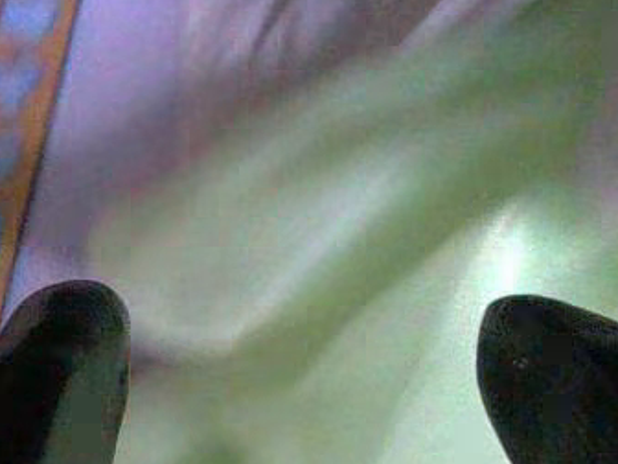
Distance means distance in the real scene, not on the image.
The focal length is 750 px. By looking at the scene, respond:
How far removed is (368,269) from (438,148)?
3.3 cm

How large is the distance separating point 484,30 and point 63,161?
0.226 metres

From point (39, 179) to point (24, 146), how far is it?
0.063 feet

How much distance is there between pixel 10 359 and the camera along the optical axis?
7.3cm

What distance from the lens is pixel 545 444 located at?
0.088 meters

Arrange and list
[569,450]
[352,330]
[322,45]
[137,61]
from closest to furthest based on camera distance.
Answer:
[569,450] → [352,330] → [322,45] → [137,61]

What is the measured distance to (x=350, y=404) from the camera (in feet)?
0.550

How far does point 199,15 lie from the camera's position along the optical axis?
1.177ft

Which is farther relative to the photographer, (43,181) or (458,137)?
(43,181)

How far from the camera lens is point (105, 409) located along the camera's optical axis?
0.290 ft

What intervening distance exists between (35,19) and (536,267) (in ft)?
1.023

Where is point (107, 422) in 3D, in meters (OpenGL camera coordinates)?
(-0.025, -0.024, -0.091)

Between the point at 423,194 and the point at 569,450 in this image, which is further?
the point at 423,194

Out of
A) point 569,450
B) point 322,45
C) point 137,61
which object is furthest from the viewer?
point 137,61

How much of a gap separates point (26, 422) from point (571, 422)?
5.6cm

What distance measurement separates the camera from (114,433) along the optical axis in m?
0.098

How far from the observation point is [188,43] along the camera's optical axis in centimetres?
35.7

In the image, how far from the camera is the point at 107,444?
9.3cm

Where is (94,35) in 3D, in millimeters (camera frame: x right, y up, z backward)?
(-106, 96, -369)

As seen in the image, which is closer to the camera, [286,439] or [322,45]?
[286,439]

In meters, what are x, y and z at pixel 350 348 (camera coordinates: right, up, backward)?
(0.009, -0.027, -0.170)

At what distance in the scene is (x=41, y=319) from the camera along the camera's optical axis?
80 mm

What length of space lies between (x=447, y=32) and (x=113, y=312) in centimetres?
14.6
